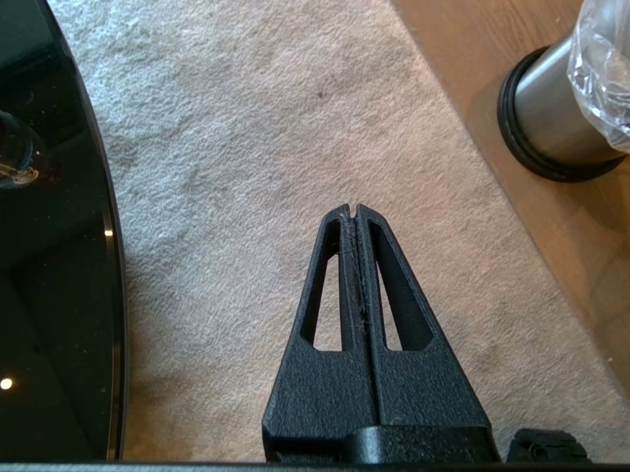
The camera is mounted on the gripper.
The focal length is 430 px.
Range to pixel (357, 46) in cm?
71.6 cm.
Range to pixel (191, 366) in cm?
64.6 cm.
Range to pixel (564, 133) in cm?
61.7 cm.
Range to pixel (283, 219) in cm?
67.9 cm.
Range to pixel (238, 254) in cm?
67.0 cm.
Range to pixel (581, 442) in cm?
64.7 cm.
Estimate the real-world distance between pixel (422, 88) and pixel (581, 442). [cm]
60.8 cm.
In three-dimensional space, how far apart are pixel (283, 219) and pixel (357, 46) in cm?
31.4 cm.
